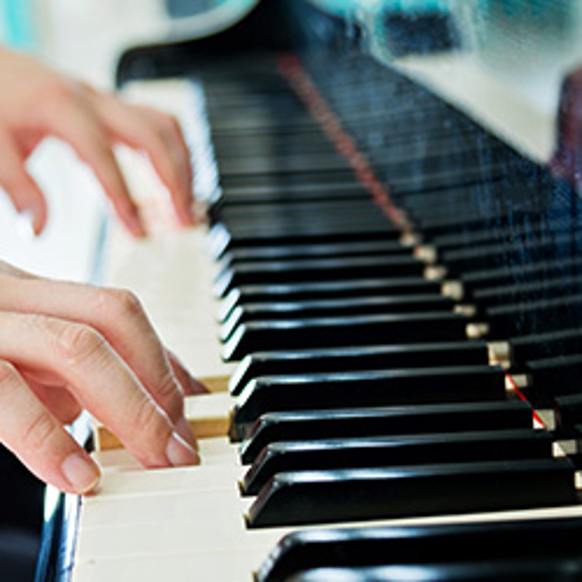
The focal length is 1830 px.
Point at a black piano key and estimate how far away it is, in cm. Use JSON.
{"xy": [413, 492], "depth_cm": 50.6}
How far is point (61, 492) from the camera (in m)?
0.539
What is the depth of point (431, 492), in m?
0.506
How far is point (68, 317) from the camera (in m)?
0.540
